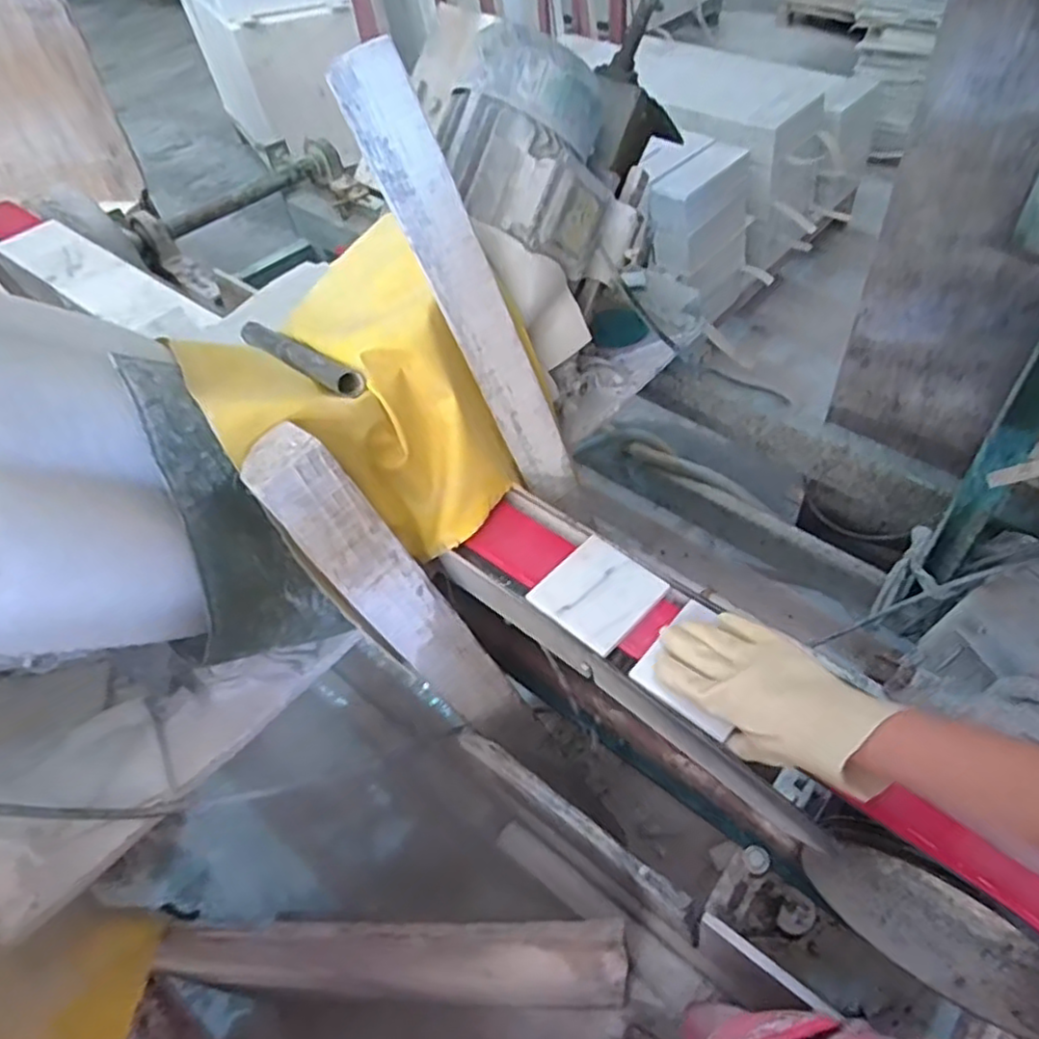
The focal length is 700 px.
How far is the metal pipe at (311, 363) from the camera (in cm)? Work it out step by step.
Endpoints: (242, 326), (363, 391)
True span ≈ 14.1 cm
Apparent span = √((363 - 242)² + (391 - 326)²) = 137 px
Distance from the camera = focal length × true span / apparent span = 700 × 14.1 / 137 = 72.0 cm
